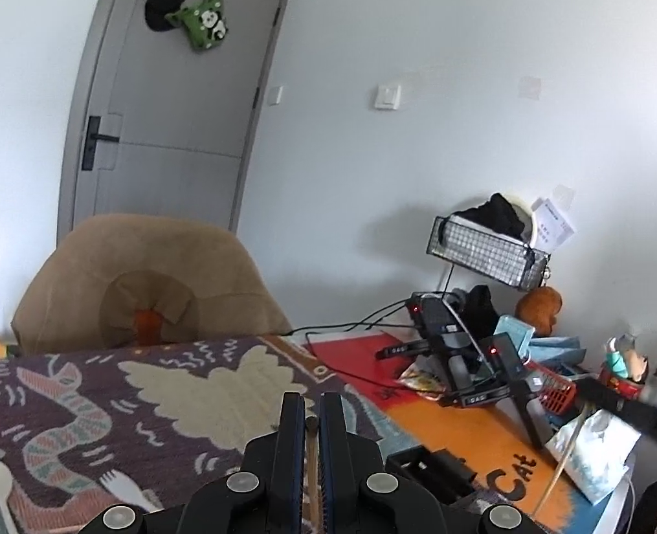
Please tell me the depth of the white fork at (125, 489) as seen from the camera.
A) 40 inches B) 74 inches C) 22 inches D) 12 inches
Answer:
D
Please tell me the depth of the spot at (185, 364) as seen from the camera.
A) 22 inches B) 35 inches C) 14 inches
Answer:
A
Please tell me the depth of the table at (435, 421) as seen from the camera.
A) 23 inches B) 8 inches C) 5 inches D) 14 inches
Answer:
A
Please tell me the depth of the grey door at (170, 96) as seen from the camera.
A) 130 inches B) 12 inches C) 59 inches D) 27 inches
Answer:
C
